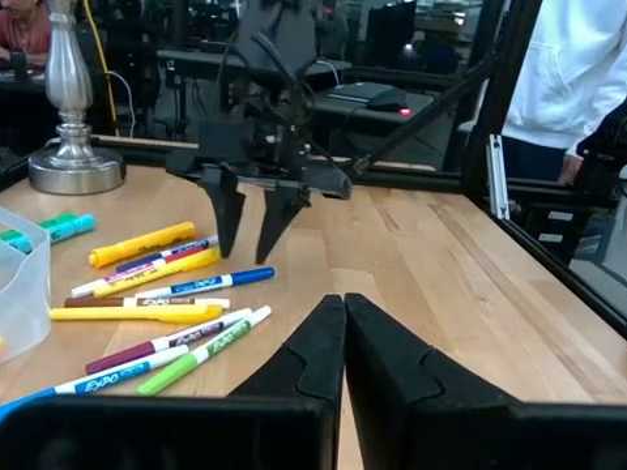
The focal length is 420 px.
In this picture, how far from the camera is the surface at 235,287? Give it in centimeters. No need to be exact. 42 cm.
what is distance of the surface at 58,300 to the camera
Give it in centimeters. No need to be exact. 36 cm.
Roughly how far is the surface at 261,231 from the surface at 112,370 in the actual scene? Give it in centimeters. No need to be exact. 18 cm.
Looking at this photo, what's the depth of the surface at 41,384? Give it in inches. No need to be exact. 11 in.
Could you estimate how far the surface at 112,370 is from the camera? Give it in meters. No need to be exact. 0.29 m.
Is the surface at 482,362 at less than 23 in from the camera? Yes.
